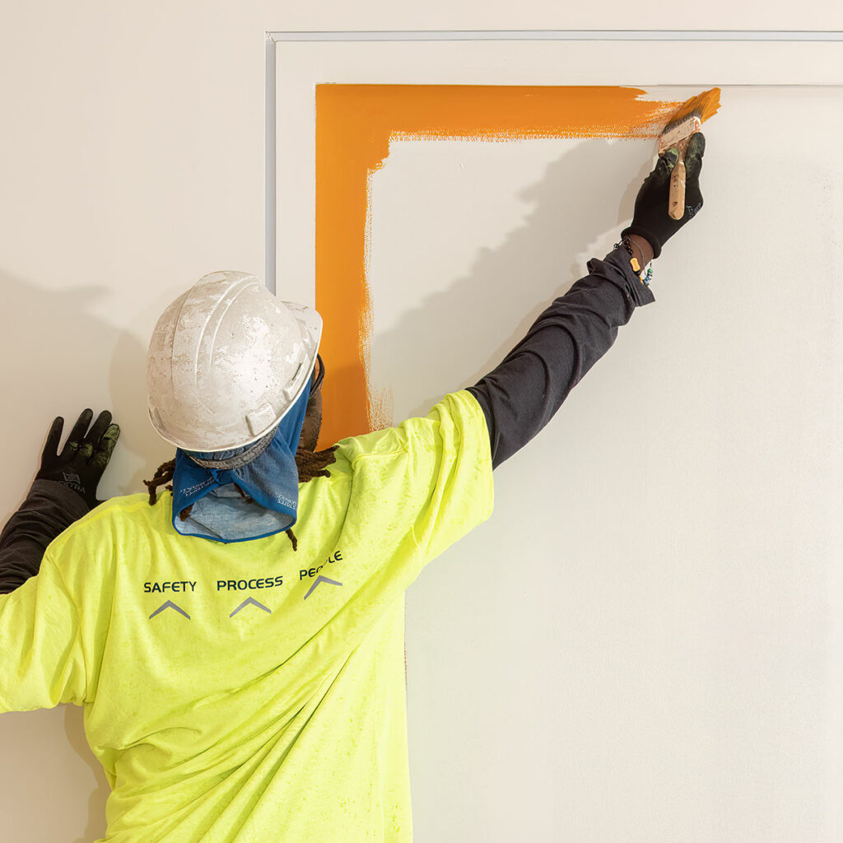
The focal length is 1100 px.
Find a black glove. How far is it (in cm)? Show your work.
Pixel: (659, 194)
Edges: (645, 239), (700, 133)
Size in pixels = √((700 − 645)² + (239 − 133)²) = 119 px
Real size ≈ 19.5 cm
Distance from the camera = focal length × real size / size in pixels = 1100 × 19.5 / 119 = 180.3 cm
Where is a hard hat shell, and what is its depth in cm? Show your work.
Pixel: (227, 361)
Edges: (165, 437), (280, 301)
Size in pixels = √((280 − 165)² + (437 − 301)²) = 178 px
Real size ≈ 23.6 cm
Distance from the camera = focal length × real size / size in pixels = 1100 × 23.6 / 178 = 145.8 cm
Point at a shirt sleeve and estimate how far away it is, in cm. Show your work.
Pixel: (558, 352)
Edges: (492, 462), (629, 261)
Size in pixels = √((629 − 492)² + (462 − 261)²) = 243 px
Real size ≈ 36.9 cm
Distance from the camera = focal length × real size / size in pixels = 1100 × 36.9 / 243 = 167.0 cm
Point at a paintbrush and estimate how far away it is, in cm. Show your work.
Pixel: (680, 142)
Edges: (670, 216), (704, 91)
Size in pixels = √((704 − 670)² + (216 − 91)²) = 130 px
Real size ≈ 21.2 cm
Distance from the camera = focal length × real size / size in pixels = 1100 × 21.2 / 130 = 179.4 cm
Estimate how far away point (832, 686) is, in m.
1.884
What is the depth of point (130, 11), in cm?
189.4
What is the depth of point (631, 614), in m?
1.890
